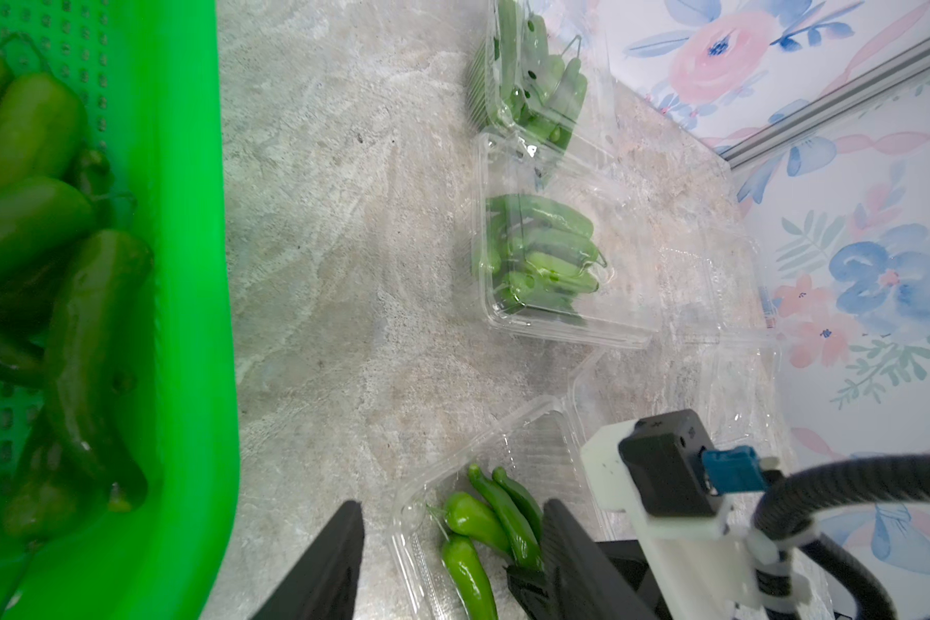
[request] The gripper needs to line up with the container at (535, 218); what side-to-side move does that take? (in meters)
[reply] right 0.064
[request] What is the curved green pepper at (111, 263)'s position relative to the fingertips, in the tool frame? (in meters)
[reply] left 0.127, up 0.046, forward 0.061
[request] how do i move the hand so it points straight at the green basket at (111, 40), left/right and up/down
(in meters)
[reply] left 0.179, up 0.127
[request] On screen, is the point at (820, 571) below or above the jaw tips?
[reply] below
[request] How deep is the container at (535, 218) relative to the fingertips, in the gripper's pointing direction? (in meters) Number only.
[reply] 0.211
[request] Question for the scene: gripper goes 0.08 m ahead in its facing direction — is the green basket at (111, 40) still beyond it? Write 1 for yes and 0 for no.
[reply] 1
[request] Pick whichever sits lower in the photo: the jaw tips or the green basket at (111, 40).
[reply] the jaw tips
